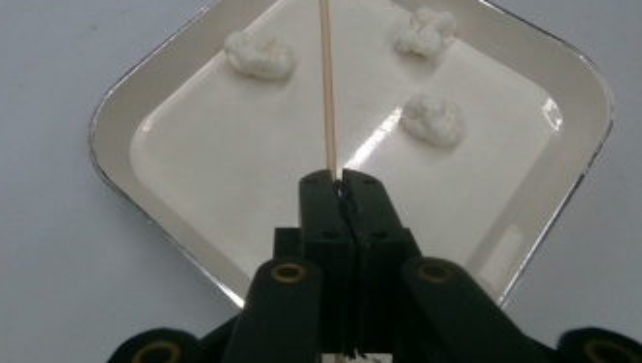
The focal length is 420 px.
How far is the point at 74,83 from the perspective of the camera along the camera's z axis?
0.174 m

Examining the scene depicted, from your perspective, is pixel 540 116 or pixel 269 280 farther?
pixel 540 116

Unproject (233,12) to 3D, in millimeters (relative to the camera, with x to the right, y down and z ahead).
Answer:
(-38, -72, 177)

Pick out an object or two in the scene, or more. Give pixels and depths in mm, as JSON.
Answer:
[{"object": "white tray", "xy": [116, 118], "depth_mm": 153}, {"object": "thin wooden skewer", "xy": [325, 64], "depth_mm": 177}]

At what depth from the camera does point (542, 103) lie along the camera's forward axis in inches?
6.85

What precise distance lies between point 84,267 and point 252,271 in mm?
60

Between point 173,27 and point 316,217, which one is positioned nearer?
point 316,217

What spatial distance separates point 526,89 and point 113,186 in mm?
163

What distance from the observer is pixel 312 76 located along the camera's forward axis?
0.578 feet

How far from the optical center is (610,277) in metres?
0.149

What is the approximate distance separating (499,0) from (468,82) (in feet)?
0.177

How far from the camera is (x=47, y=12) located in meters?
0.190

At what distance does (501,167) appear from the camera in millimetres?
163

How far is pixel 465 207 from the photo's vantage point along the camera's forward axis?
0.511 feet

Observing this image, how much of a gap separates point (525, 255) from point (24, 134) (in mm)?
195

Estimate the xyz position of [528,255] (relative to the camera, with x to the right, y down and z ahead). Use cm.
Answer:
(6.8, 2.4, 14.1)

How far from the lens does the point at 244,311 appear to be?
0.062 meters

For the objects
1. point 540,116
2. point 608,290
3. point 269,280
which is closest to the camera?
point 269,280
